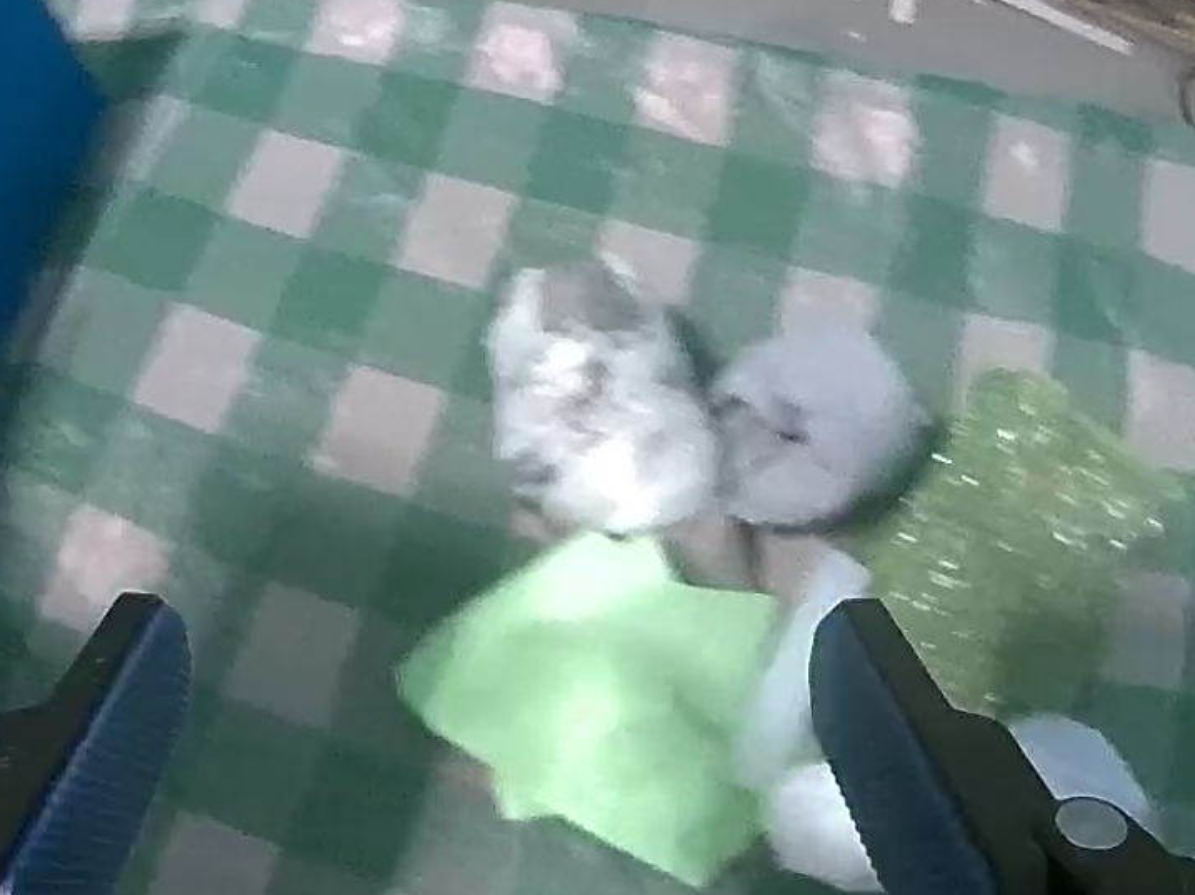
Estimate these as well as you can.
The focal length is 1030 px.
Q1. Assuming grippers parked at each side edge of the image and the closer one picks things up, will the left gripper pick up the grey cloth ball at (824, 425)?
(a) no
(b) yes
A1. a

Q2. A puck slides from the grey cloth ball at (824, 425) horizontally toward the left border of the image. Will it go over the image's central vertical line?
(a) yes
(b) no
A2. a

